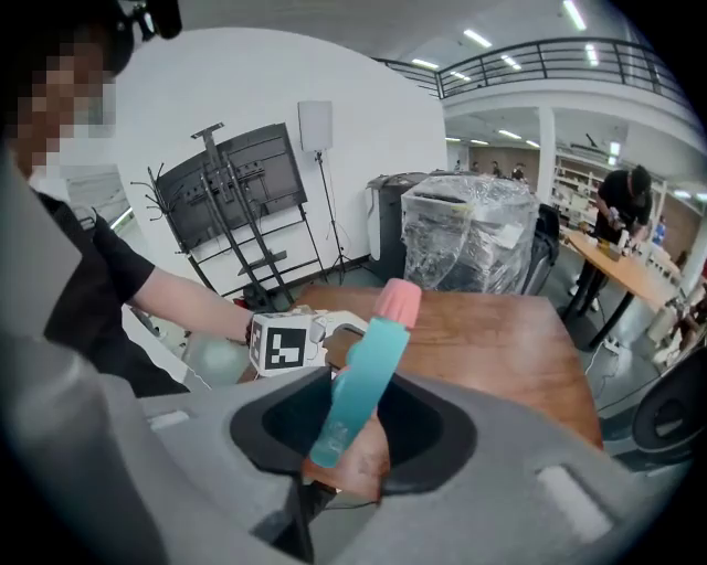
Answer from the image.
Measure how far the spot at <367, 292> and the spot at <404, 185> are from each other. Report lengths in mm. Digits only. 892
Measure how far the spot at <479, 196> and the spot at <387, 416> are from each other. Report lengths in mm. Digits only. 685
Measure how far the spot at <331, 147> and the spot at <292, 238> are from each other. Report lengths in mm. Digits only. 862
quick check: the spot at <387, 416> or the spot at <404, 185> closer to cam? spot at <387, 416>
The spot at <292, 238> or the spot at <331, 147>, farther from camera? spot at <292, 238>
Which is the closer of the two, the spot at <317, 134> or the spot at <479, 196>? spot at <479, 196>
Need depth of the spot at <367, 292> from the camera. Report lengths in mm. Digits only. 612
